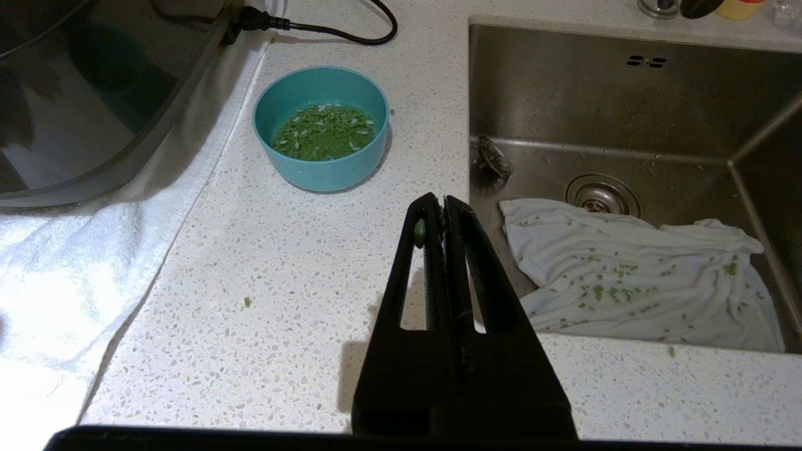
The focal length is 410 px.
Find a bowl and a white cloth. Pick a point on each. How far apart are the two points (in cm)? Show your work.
Bowl: at (316, 85), depth ≈ 34.8 cm
White cloth: at (636, 280), depth ≈ 48.5 cm
Offset in the image plane ≈ 40.4 cm
Depth offset = 48.5 − 34.8 = 13.7 cm
Straight-line distance = √(offset in the image plane² + depth offset²) = √(40.4² + 13.7²) = 42.7 cm
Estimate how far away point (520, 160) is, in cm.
58.4
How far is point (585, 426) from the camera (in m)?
0.258
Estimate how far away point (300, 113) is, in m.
0.355
